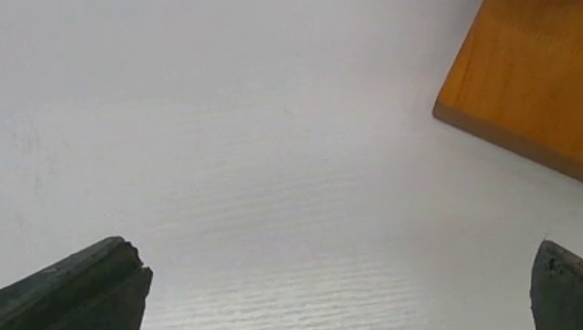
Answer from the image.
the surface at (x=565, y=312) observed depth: 0.12m
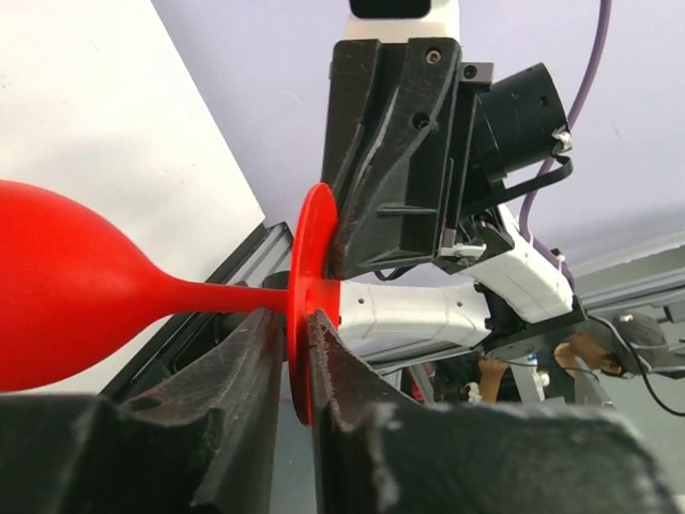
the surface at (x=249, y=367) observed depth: 0.09m
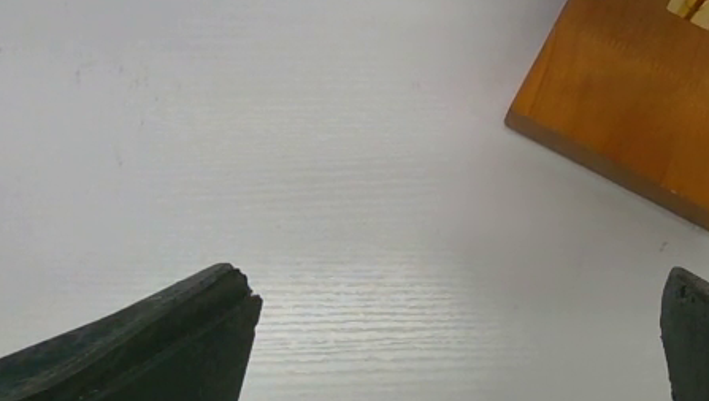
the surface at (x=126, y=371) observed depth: 0.10m
